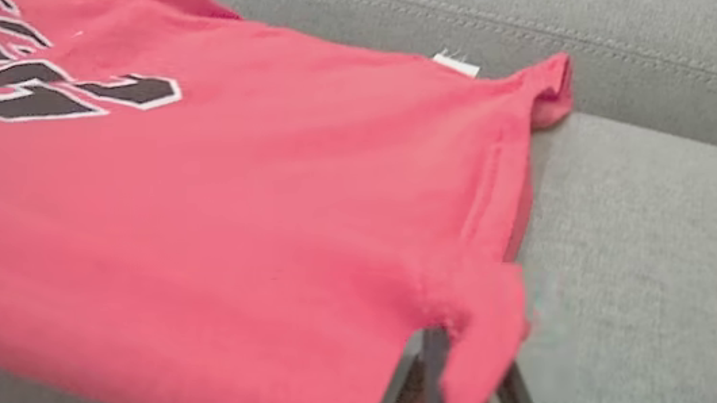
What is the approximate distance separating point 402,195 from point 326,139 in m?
0.04

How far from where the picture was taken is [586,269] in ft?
0.77

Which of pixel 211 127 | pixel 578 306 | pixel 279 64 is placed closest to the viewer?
pixel 578 306

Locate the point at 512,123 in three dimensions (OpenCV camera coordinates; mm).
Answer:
(63, -32, 276)

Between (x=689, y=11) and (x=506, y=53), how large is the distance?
119 mm

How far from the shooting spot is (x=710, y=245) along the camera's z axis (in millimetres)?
247

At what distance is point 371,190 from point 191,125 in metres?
0.07

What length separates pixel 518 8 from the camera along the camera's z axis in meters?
0.44

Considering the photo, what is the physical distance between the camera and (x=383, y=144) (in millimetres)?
266

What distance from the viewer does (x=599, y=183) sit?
27.6 cm

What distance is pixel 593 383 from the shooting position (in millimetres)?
198

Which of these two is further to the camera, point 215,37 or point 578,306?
point 215,37

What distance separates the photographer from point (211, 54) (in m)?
0.33

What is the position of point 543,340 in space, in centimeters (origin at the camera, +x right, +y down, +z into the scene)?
(6.0, 4.5, 20.9)

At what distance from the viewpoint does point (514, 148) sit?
0.26 m

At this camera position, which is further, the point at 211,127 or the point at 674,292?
the point at 211,127

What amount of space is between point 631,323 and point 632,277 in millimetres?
23

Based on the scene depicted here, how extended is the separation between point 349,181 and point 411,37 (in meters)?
0.25

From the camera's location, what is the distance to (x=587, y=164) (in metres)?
0.29

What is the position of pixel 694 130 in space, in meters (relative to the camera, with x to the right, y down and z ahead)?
(0.214, -0.047, 0.411)

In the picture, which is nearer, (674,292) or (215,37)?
(674,292)

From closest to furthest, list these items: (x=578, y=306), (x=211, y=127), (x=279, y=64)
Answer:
1. (x=578, y=306)
2. (x=211, y=127)
3. (x=279, y=64)

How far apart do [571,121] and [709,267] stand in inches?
4.26
